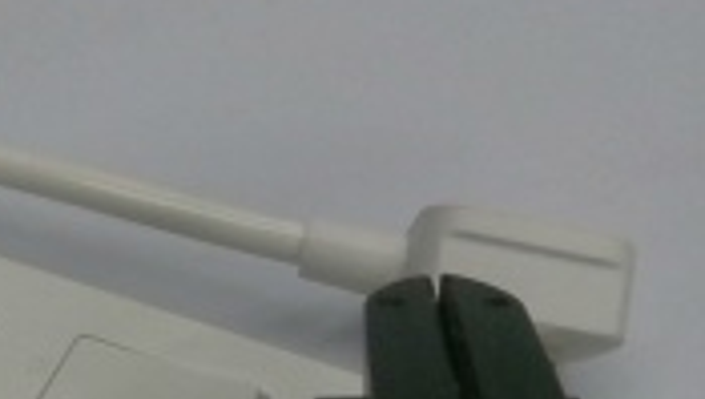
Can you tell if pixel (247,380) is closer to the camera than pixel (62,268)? yes
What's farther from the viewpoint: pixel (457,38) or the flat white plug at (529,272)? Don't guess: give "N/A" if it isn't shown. pixel (457,38)
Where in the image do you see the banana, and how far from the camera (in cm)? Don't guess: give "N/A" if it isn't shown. N/A
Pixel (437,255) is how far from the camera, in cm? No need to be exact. 13 centimetres
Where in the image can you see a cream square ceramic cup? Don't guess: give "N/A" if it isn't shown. N/A
